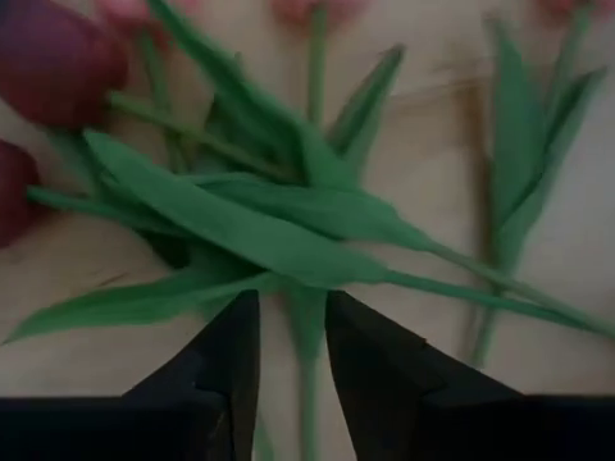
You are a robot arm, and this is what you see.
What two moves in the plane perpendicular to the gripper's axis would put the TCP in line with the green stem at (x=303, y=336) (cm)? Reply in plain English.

Aligning the claw with the green stem at (x=303, y=336) in the gripper frame takes 0.6 centimetres right and 3.1 centimetres down.

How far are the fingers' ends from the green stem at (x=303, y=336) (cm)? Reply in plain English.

The straight-line distance between the gripper tips and the green stem at (x=303, y=336) is 4.5 centimetres.

